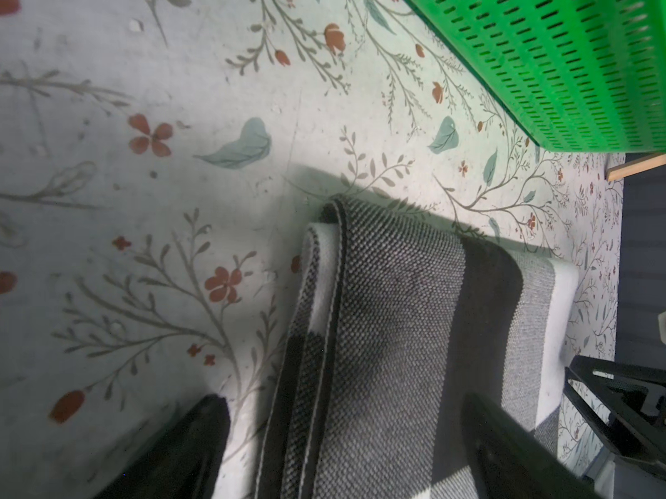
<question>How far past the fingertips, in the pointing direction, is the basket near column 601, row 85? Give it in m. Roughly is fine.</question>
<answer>About 0.12 m.</answer>
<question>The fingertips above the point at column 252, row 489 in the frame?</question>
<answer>Yes.</answer>
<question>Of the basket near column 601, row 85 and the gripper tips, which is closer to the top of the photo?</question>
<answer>The basket near column 601, row 85.</answer>
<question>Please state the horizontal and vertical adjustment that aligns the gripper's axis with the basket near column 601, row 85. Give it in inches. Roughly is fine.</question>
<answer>Right 6 in, up 4 in.</answer>
